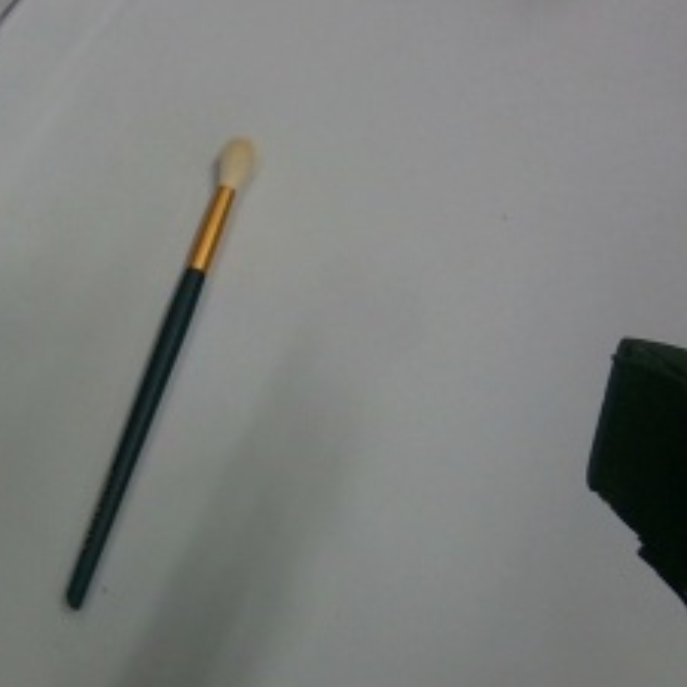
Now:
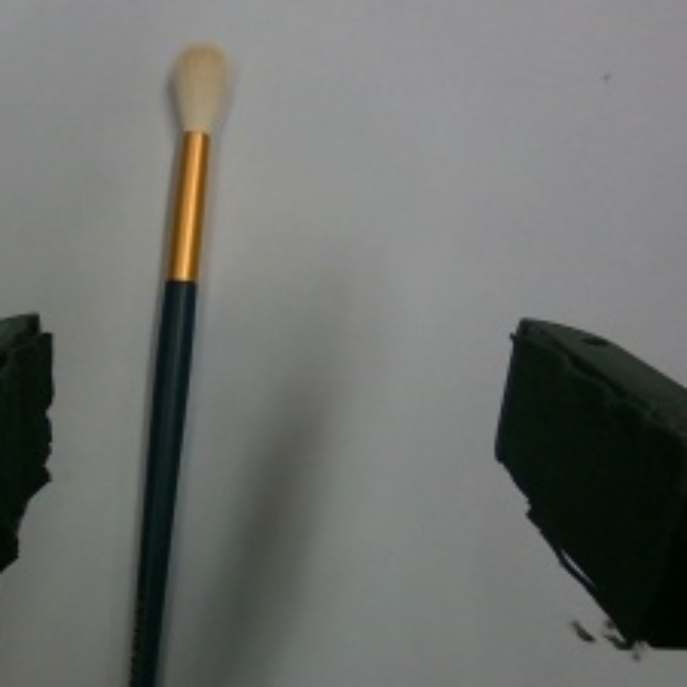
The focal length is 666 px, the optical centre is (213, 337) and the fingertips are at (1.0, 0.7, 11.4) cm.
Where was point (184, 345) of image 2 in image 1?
[188, 309]
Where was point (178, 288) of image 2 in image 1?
[192, 275]
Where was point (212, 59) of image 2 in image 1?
[246, 147]
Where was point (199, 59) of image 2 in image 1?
[238, 146]
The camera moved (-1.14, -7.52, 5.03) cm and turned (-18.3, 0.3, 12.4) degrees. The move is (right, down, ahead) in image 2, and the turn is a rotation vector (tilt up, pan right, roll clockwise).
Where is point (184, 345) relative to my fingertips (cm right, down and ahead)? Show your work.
In image 1: (188, 309)
Lens distortion: small
Corrected for the turn = (188, 309) rotated by (18.3, -0.3, -12.4) degrees = (153, 94)
Shift in y = 94 − 345 = -251 px
Pixels from centre = 94 − 337 = -243 px
Depth = (focal length × move down − pixels from centre × move ahead) ÷ shift = (666 × (-7.52) − (-243) × 5.03) ÷ (-251) = (-5008.32 − (-1222.29)) ÷ (-251) = -3786.03 ÷ (-251) = 15.1 cm
Right of the camera = (x − centre x) × depth ÷ focal length = (184 − 213) × 15.1 ÷ 666 = -0.7 cm
Down from the camera = (y − centre y) × depth ÷ focal length = (345 − 337) × 15.1 ÷ 666 = 0.2 cm
From the fingertips = (right, down, depth) − fingertips = (-0.7, 0.2, 15.1) − (1.0, 0.7, 11.4) = (-1.7, -0.5, 3.7) cm
Would closing now pinch that exact spot? no
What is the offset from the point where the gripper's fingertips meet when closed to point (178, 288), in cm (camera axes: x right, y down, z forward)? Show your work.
In image 1: (192, 275)
Lens distortion: small
Corrected for the turn = (192, 275) rotated by (18.3, -0.3, -12.4) degrees = (148, 55)
Shift in y = 55 − 288 = -233 px
Pixels from centre = 55 − 337 = -282 px
Depth = (focal length × move down − pixels from centre × move ahead) ÷ shift = (666 × (-7.52) − (-282) × 5.03) ÷ (-233) = (-5008.32 − (-1418.46)) ÷ (-233) = -3589.86 ÷ (-233) = 15.4 cm
Right of the camera = (x − centre x) × depth ÷ focal length = (178 − 213) × 15.4 ÷ 666 = -0.8 cm
Down from the camera = (y − centre y) × depth ÷ focal length = (288 − 337) × 15.4 ÷ 666 = -1.1 cm
From the fingertips = (right, down, depth) − fingertips = (-0.8, -1.1, 15.4) − (1.0, 0.7, 11.4) = (-1.8, -1.8, 4.0) cm
Would closing now pinch that exact spot? no
